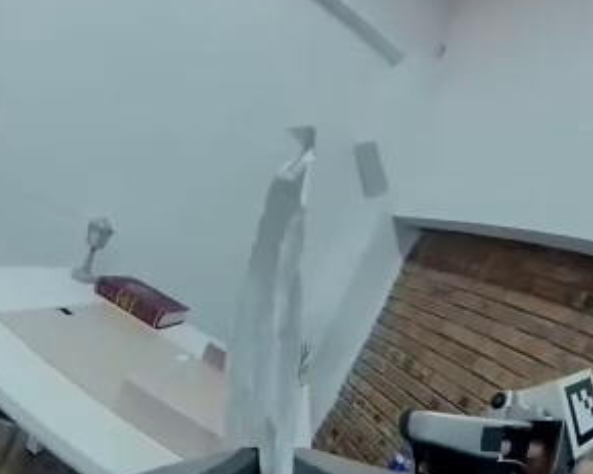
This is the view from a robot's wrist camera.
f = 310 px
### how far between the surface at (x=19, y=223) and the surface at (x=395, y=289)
142.7 centimeters

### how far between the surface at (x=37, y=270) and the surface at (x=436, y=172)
135.6 centimeters

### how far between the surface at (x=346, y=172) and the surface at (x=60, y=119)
108.0 centimeters

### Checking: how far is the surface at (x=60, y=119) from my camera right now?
83.7 centimeters

